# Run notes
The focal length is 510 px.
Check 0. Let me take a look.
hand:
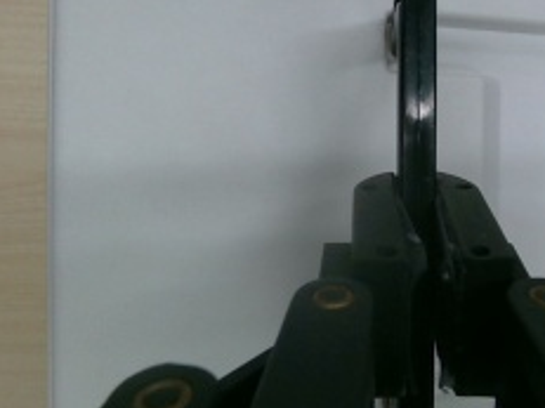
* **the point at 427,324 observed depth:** 8.8 cm
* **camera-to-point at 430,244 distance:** 9.3 cm
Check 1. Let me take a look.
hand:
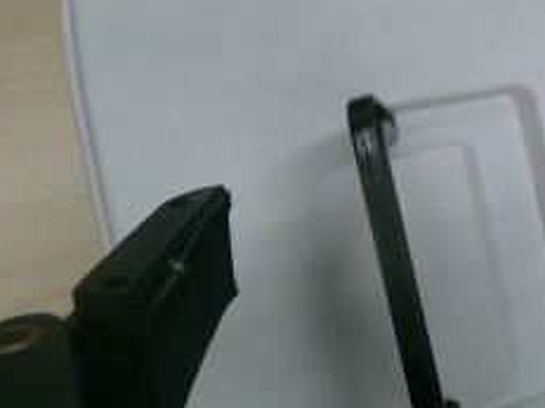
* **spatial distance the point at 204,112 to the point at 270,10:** 3.7 cm
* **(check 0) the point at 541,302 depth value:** 6.7 cm
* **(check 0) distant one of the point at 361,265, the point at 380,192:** the point at 380,192
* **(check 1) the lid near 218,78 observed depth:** 15.4 cm
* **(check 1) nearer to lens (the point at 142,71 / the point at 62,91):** the point at 142,71
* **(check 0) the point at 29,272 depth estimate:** 30.4 cm
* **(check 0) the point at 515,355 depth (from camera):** 6.8 cm
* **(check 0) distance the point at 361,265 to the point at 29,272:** 26.8 cm
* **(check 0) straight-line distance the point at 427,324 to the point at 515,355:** 2.1 cm
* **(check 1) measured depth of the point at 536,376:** 15.9 cm
